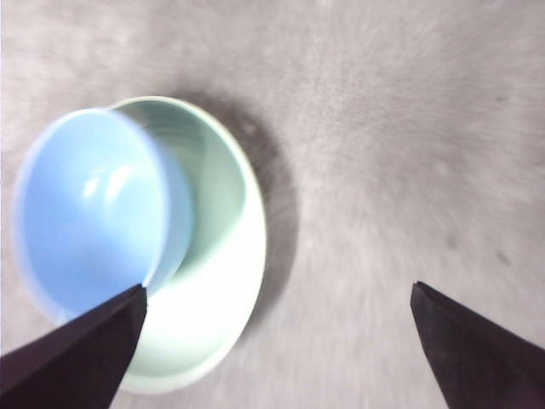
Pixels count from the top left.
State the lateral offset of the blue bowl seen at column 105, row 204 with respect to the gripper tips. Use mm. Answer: left 132
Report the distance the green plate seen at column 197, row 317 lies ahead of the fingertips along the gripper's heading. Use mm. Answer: 112
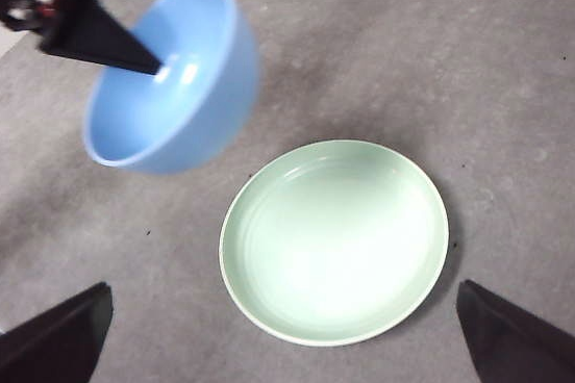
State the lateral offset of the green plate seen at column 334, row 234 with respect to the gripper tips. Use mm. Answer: right 45
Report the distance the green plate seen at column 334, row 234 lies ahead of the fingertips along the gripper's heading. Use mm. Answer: 276
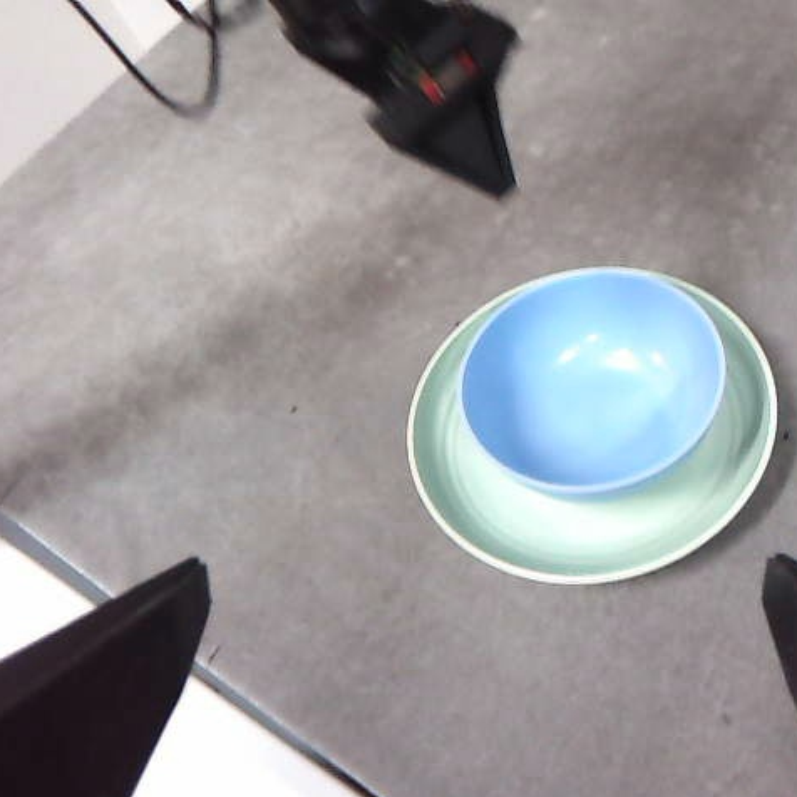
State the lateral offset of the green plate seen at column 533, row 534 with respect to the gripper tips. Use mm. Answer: right 25
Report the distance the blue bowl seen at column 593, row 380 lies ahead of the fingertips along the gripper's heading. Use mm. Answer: 314
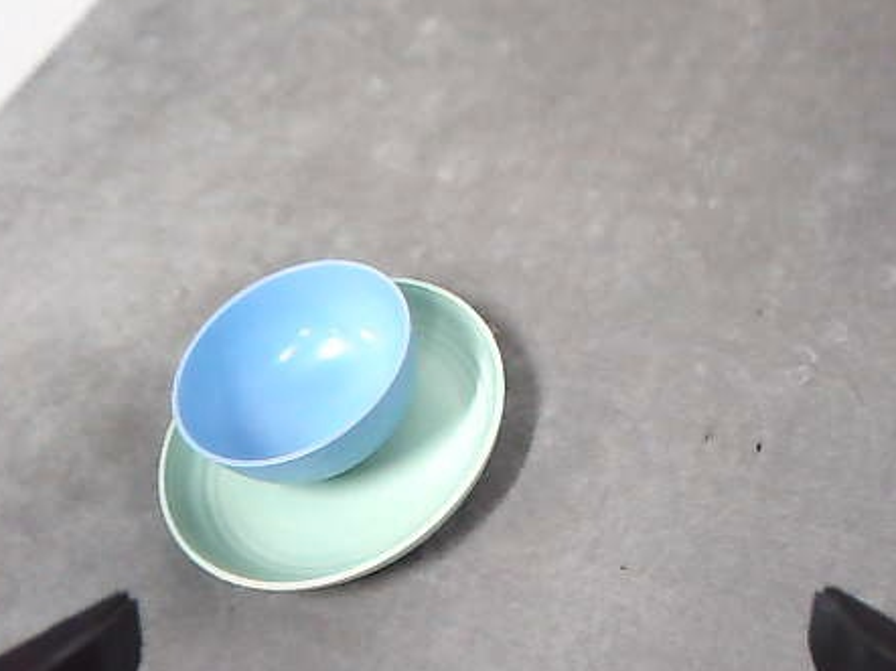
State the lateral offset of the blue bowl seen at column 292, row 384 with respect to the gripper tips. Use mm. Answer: left 104
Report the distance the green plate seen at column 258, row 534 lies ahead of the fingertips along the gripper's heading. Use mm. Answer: 324
